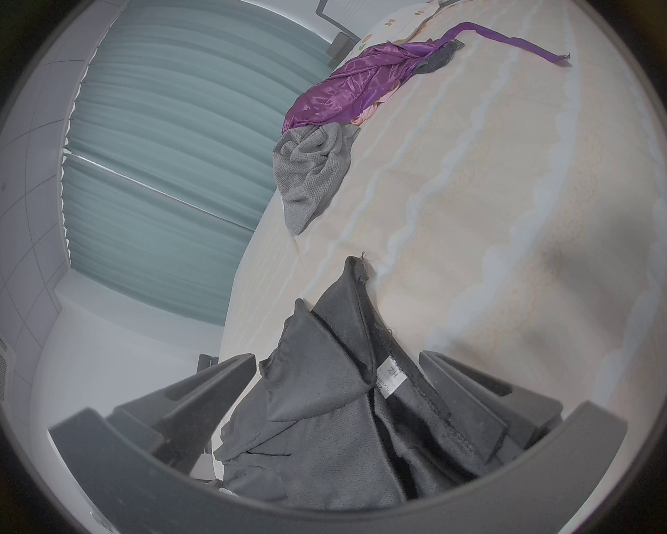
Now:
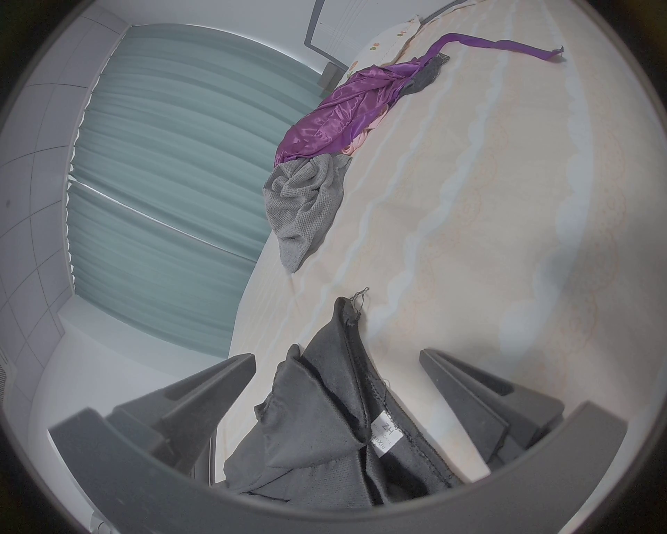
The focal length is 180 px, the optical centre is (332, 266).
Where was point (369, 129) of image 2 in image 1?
[379, 103]
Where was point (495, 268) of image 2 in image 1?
[481, 222]
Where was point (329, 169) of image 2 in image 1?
[338, 137]
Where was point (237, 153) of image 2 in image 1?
[238, 119]
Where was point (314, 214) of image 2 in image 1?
[323, 178]
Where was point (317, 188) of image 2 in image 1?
[326, 154]
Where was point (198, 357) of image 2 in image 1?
[196, 325]
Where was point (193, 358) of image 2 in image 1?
[191, 326]
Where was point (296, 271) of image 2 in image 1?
[301, 233]
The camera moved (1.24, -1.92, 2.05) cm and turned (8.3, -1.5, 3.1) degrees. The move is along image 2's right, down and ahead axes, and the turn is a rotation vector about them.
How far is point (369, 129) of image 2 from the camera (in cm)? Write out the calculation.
Same point in image 1: (379, 103)
Lens distortion: too large to triangulate
Estimated depth ≈ 30.2 cm
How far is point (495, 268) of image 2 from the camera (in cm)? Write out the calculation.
Same point in image 1: (481, 222)
Lens distortion: too large to triangulate
Estimated depth ≈ 6.8 cm
